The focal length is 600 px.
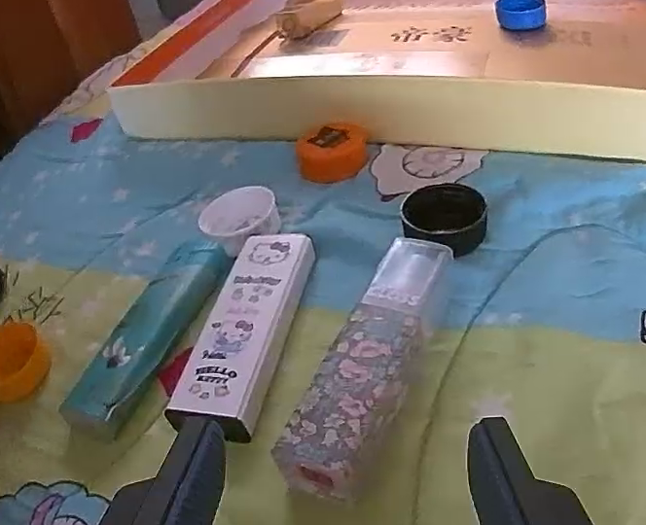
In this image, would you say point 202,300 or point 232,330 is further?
point 202,300

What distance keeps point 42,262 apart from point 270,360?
13.5 cm

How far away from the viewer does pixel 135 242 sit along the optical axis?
0.248 meters

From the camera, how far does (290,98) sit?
10.47 inches

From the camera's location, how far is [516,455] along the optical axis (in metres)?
0.098

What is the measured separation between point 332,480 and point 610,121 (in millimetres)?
175

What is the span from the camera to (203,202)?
260mm

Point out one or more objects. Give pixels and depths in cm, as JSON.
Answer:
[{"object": "teal slim box", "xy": [144, 339], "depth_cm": 18.8}, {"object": "white Hello Kitty box", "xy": [246, 334], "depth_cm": 18.1}, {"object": "flowered slim box", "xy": [363, 378], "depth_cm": 15.0}]

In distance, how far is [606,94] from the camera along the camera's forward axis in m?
0.209

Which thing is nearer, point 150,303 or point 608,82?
point 150,303

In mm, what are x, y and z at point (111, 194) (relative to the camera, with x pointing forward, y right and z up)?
(280, -103, 33)

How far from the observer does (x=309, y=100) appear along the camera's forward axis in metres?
0.263

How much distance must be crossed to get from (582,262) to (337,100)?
12.9 cm

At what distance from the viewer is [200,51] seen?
37.3 cm

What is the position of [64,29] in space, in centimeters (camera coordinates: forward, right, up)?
(39.2, -19.2, 17.2)

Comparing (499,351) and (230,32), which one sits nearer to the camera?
(499,351)

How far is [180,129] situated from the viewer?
303 mm

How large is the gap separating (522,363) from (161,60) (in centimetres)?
27.9
